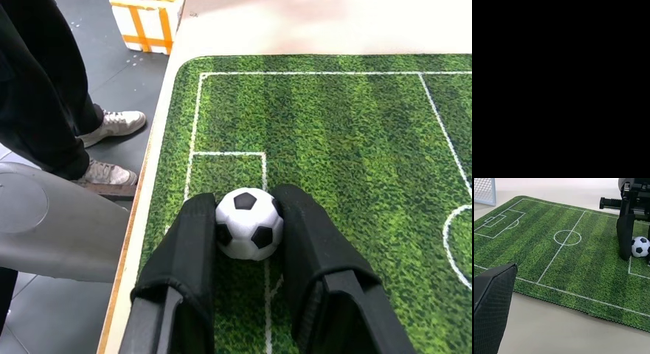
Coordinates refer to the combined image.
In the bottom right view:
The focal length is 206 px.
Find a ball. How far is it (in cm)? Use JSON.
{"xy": [640, 246], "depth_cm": 21.4}
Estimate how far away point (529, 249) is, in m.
0.21
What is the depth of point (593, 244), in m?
0.23
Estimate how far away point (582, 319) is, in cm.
14.9
